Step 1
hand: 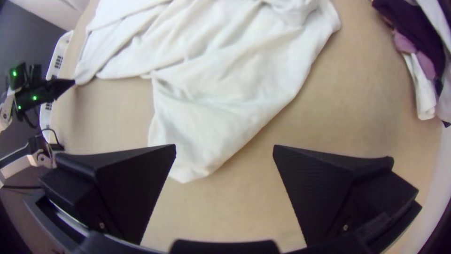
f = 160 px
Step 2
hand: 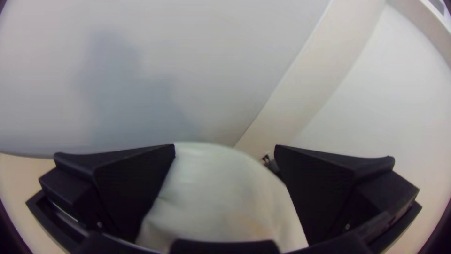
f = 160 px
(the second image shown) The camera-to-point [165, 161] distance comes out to nine centimetres.
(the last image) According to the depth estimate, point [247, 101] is fifty-one centimetres from the camera.
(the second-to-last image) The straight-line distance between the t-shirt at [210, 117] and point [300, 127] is ten centimetres.
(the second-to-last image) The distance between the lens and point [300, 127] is sixteen centimetres.
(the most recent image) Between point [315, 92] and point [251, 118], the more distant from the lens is point [315, 92].
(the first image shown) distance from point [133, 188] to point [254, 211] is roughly sixteen centimetres
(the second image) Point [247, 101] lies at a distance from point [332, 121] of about one hundred seven centimetres.
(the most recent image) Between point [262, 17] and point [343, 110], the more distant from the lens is point [343, 110].
